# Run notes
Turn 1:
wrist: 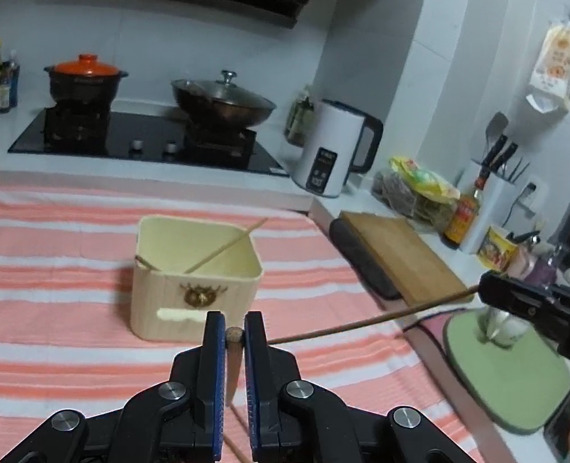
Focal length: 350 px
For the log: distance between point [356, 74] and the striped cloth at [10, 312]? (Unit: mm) roughly 1175 millimetres
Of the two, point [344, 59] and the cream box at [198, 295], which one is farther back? That's point [344, 59].
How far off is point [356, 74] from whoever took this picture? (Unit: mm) Depth: 1097 millimetres.
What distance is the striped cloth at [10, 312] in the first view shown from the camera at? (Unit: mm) Estimated at 356 millimetres.
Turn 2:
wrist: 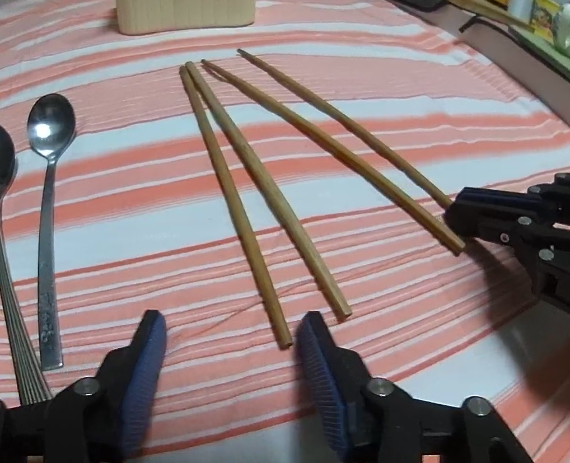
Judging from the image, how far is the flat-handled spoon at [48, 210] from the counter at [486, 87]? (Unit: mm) The distance is about 425 millimetres.
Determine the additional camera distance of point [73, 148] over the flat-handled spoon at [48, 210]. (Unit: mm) by 33 millimetres
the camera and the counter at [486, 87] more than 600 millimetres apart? No
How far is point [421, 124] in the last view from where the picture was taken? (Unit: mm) About 238 millimetres.
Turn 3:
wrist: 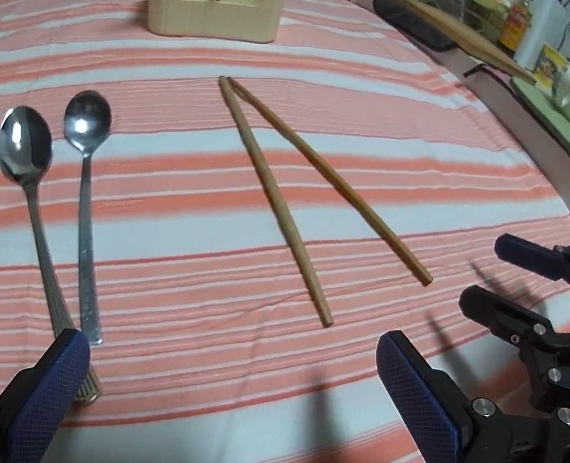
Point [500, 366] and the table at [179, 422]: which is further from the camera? Probably point [500, 366].
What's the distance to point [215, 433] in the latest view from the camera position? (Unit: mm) Roughly 121 millimetres.
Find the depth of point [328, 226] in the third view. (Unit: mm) Its depth is about 210 millimetres.
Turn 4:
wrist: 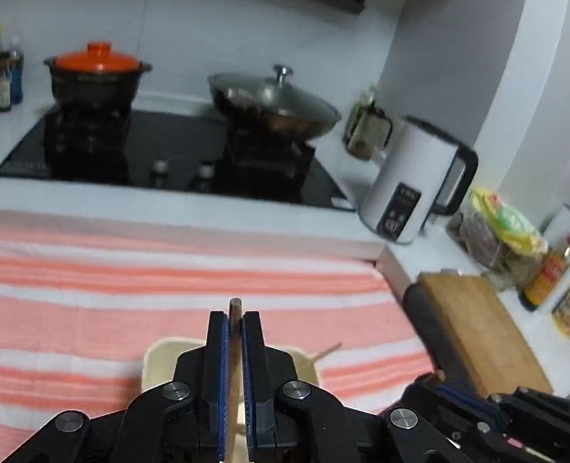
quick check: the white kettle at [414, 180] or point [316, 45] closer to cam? Looks like the white kettle at [414, 180].
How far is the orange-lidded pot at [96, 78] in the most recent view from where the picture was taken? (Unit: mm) Around 554 millimetres.
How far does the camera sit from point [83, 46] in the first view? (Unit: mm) It's 913 millimetres away.
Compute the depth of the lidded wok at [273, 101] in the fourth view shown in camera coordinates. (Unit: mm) 680 millimetres from the camera.
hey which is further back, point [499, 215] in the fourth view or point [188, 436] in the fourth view point [499, 215] in the fourth view
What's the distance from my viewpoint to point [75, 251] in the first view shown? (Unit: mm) About 509 millimetres from the camera.
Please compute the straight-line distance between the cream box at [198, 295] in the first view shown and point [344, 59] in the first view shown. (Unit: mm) Just about 1091 millimetres.
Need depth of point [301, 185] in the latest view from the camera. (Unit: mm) 775 millimetres from the camera.
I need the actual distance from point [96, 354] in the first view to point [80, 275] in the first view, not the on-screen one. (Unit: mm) It's about 156 millimetres.
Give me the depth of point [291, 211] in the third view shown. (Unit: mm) Depth: 209 millimetres.
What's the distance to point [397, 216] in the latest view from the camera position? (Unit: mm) 674 millimetres or so.
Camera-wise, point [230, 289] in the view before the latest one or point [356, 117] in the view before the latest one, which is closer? Point [230, 289] in the view before the latest one is nearer the lens.
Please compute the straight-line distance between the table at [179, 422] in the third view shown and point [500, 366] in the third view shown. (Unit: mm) Approximately 191 millimetres.
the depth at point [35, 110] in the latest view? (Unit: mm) Somewhere near 716 millimetres.
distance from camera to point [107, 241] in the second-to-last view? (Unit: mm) Close to 163 millimetres.
